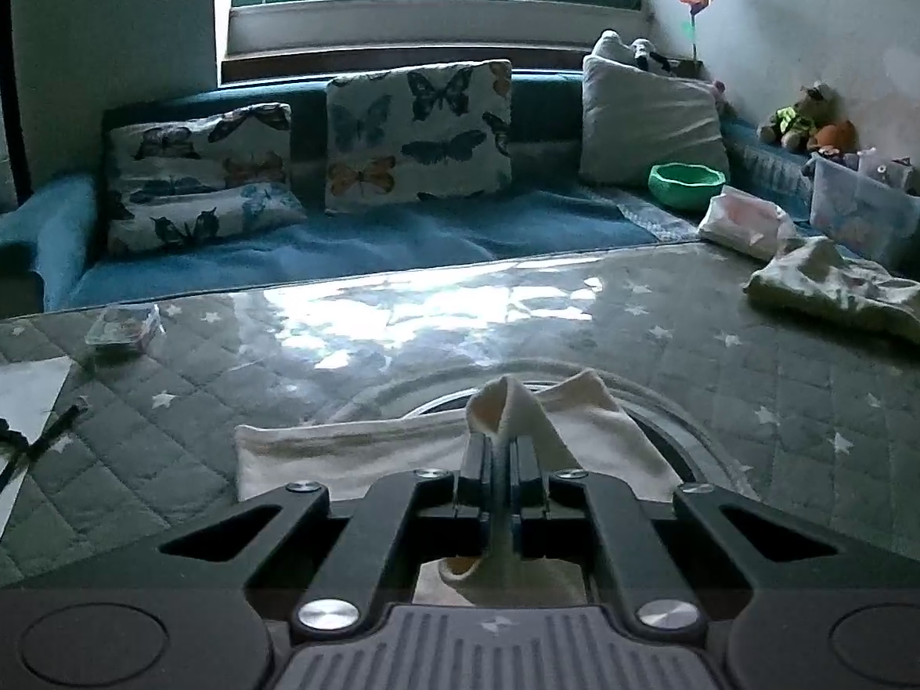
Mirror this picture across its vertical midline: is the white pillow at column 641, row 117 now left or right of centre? left
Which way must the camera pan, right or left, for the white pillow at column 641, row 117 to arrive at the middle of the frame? right
